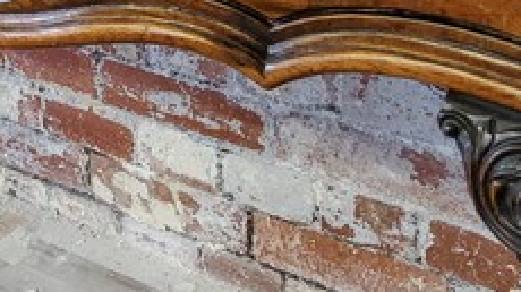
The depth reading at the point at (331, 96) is 1.50 meters.
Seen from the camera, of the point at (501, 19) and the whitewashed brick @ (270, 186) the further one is the whitewashed brick @ (270, 186).
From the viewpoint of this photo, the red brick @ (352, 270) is 1.55 meters away.
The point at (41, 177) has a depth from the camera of 1.77 meters.
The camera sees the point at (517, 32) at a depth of 0.95 meters.
